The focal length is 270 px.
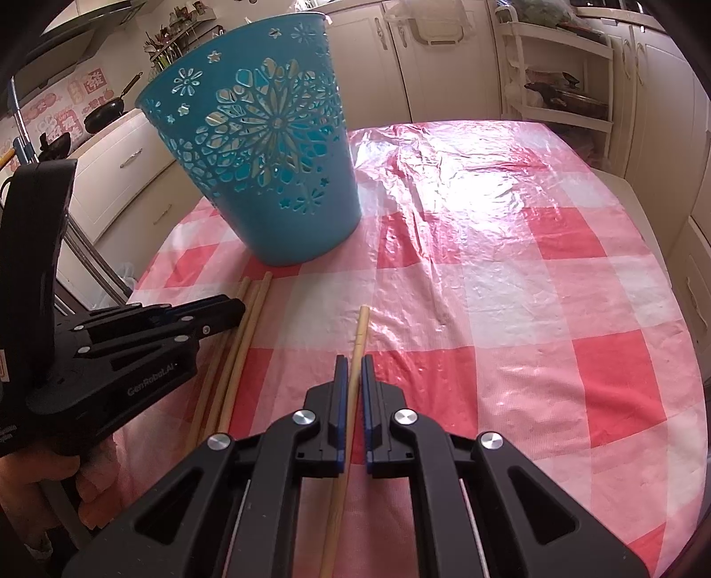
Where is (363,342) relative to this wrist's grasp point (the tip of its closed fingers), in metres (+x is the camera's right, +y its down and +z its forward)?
(0.003, -0.014, 0.011)

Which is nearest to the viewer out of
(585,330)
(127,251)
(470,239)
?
(585,330)

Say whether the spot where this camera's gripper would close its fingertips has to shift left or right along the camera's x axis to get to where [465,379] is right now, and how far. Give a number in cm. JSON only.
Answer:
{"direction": "right", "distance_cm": 4.9}

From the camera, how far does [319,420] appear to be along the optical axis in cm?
7.7

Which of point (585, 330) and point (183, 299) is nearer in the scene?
point (585, 330)

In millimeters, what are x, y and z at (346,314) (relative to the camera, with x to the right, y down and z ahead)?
(-5, 10, 155)

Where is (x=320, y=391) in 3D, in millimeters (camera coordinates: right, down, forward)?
(-13, 35, 97)

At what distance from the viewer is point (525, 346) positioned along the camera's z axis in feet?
0.372

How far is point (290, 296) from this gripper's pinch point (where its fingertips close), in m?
0.073

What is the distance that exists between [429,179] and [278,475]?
0.784 ft

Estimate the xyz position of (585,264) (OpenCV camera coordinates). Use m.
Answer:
(0.146, -0.021, 0.127)

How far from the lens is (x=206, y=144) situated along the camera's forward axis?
0.112 metres

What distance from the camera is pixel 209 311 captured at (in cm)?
14.6

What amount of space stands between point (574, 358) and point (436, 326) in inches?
3.00

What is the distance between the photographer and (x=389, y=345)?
0.446ft

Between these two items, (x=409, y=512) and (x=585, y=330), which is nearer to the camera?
(x=409, y=512)

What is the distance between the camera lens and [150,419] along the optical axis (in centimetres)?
13.9

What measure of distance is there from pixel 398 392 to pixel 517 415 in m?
0.056

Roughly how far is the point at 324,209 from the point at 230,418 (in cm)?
14.0

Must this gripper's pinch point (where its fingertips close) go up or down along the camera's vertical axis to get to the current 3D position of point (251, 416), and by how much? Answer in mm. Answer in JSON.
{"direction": "down", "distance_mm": 27}

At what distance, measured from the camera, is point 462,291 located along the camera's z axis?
144 millimetres

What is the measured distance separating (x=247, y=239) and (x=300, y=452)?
15.7 centimetres

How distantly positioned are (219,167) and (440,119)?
1042 mm

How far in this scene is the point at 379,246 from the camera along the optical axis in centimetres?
18.3

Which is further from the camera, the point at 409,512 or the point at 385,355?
the point at 385,355

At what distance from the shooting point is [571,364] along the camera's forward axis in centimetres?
9.9

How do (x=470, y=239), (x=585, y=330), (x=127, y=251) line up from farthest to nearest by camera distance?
(x=127, y=251) → (x=470, y=239) → (x=585, y=330)
